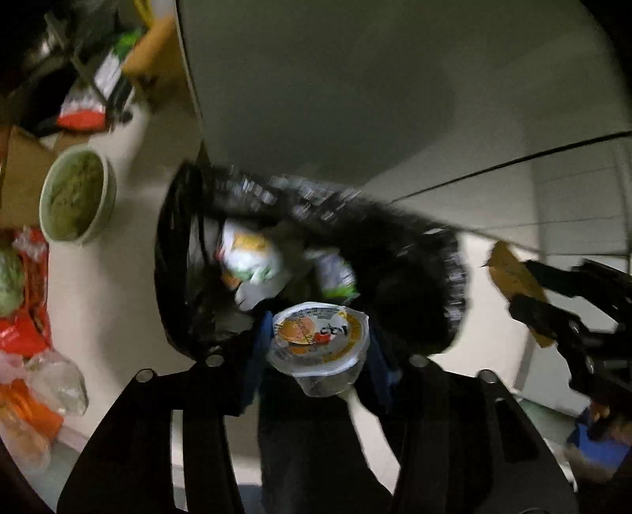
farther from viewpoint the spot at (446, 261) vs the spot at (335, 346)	spot at (446, 261)
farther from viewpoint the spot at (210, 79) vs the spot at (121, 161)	spot at (121, 161)
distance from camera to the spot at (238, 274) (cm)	51.2
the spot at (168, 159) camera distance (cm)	53.8
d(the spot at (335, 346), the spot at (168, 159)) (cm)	68.0
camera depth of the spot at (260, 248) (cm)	52.2
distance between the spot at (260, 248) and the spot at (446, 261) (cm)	37.2
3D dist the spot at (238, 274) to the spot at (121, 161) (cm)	50.2
